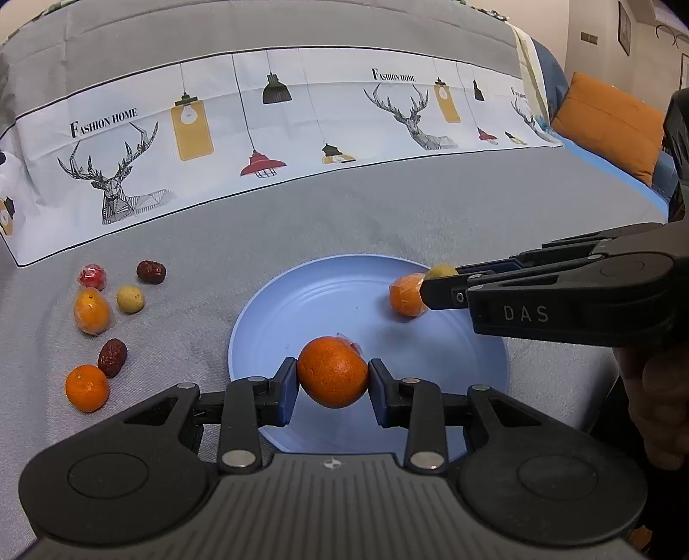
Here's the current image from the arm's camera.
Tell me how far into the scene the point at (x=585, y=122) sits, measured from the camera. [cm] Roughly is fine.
It's roughly 89 centimeters from the lens.
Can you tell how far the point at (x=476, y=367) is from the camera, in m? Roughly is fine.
Maybe 0.22 meters.
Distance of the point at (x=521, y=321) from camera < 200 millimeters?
yes
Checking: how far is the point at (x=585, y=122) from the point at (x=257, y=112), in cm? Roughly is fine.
Best guess: 130 centimeters.
